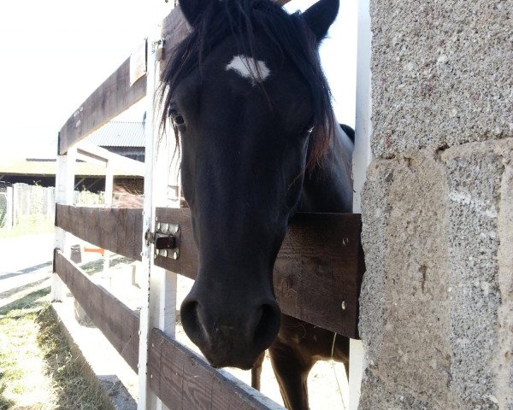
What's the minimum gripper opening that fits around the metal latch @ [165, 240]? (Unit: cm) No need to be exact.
9 cm

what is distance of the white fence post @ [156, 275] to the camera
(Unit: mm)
1961 mm

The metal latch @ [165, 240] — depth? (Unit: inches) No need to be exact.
73 in

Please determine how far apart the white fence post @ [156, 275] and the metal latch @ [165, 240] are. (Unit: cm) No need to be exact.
16 cm

